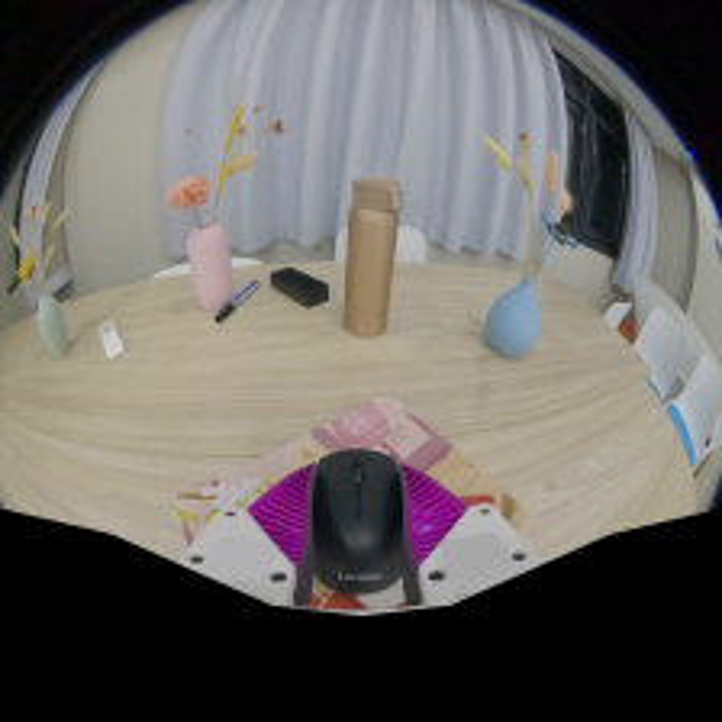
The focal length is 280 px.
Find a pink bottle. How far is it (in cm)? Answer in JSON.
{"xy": [207, 249], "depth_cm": 35.7}
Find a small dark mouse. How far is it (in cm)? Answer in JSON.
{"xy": [356, 539], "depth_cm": 9.9}
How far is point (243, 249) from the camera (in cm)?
82.1
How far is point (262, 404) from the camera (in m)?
0.289
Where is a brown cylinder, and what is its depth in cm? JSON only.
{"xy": [378, 201], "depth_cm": 28.5}
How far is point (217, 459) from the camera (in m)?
0.230
